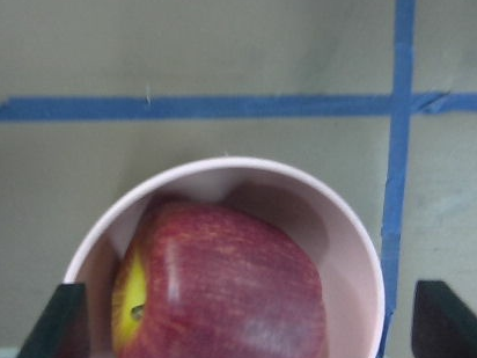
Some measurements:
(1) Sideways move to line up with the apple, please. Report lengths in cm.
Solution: Approximately 0.9 centimeters left.
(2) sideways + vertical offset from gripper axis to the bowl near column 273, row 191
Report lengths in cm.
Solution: Move 1.2 centimeters right and 1.9 centimeters up to align with the bowl.
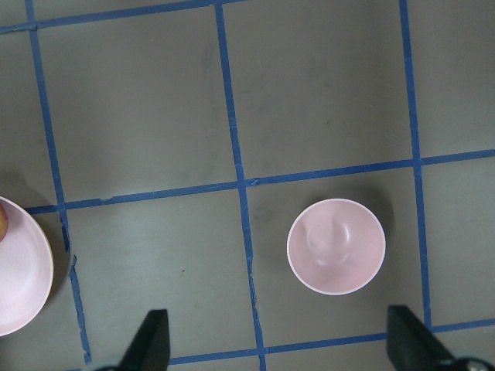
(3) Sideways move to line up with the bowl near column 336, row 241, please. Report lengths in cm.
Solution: Approximately 10.3 centimeters right.
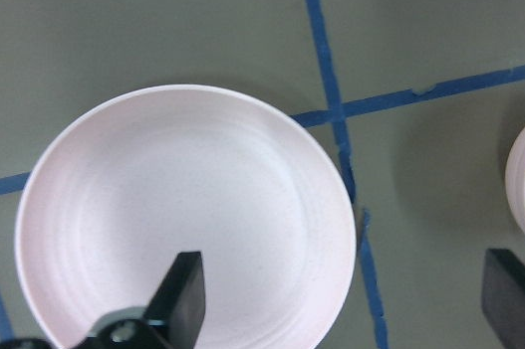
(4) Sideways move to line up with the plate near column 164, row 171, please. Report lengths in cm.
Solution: Approximately 10.5 centimeters left.
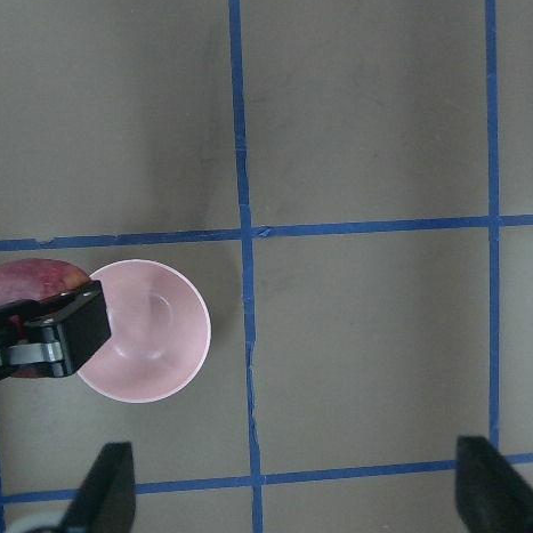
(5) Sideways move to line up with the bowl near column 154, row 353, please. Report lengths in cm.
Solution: Approximately 10.6 centimeters left.
